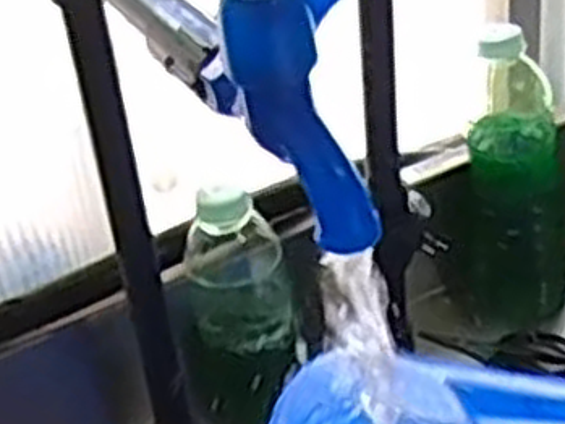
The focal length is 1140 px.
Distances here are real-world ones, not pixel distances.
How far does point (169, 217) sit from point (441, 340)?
205 millimetres

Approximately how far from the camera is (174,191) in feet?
2.48

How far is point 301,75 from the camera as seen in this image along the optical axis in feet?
1.16

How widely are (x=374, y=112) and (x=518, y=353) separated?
0.740ft

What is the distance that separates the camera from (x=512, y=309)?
815 millimetres

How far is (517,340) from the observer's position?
0.77 metres

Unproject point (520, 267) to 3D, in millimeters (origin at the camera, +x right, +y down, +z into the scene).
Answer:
(169, 40, 800)

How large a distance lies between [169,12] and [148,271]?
0.768 ft

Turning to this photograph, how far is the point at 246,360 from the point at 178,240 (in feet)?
0.28

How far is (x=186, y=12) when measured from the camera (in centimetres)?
41.7

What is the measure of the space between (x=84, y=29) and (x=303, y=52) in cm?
19.1

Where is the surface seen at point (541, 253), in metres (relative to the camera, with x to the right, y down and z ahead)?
(0.181, 0.029, 0.786)

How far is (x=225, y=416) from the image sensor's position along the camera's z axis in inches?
28.39

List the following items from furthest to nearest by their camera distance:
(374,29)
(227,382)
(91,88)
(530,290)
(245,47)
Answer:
1. (530,290)
2. (227,382)
3. (374,29)
4. (91,88)
5. (245,47)

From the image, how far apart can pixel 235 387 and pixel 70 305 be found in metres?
0.11

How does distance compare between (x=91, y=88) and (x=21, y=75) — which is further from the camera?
(x=21, y=75)

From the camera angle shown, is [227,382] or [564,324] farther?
[564,324]

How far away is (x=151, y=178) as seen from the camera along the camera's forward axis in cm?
75.6

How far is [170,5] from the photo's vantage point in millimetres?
424

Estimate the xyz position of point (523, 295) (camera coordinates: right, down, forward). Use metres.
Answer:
(0.173, 0.060, 0.808)

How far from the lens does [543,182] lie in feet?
2.49

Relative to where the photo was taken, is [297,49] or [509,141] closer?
[297,49]

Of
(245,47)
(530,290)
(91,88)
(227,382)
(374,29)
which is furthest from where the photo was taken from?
(530,290)
